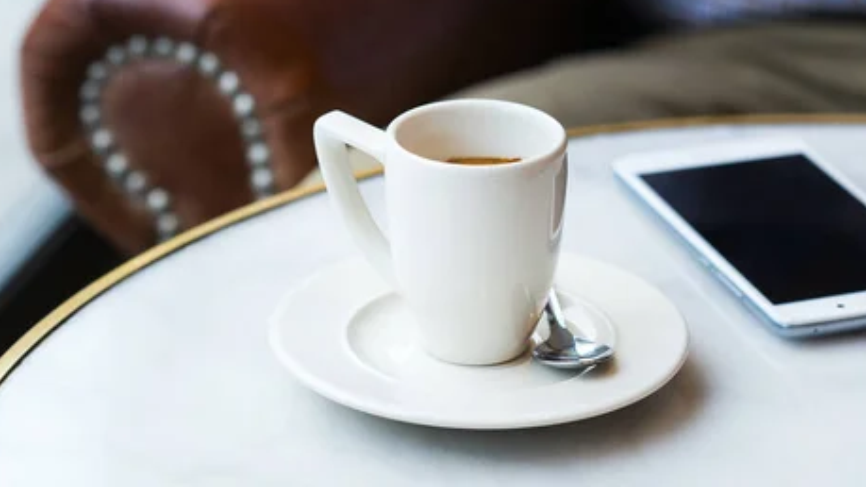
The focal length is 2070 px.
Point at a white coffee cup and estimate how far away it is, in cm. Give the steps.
Position in the image: (459, 218)
Edges: (410, 112), (519, 353)
Apparent span = √((519 − 410)² + (353 − 112)²) = 265 px
Physical span ≈ 7.5 cm
Depth = focal length × physical span ÷ apparent span = 2070 × 7.5 ÷ 265 = 58.6 cm
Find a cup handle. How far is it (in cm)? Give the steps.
Position in the image: (348, 185)
Edges: (334, 112), (389, 284)
Apparent span = √((389 − 334)² + (284 − 112)²) = 181 px
Physical span ≈ 5.3 cm
Depth = focal length × physical span ÷ apparent span = 2070 × 5.3 ÷ 181 = 60.6 cm
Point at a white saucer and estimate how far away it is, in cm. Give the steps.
Position in the image: (508, 395)
Edges: (270, 346), (685, 353)
Apparent span = √((685 − 270)² + (353 − 346)²) = 415 px
Physical span ≈ 11.9 cm
Depth = focal length × physical span ÷ apparent span = 2070 × 11.9 ÷ 415 = 59.4 cm
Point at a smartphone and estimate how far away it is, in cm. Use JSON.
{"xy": [795, 236], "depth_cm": 68.5}
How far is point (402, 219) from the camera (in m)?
0.588
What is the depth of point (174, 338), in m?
0.618
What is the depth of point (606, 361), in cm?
59.0
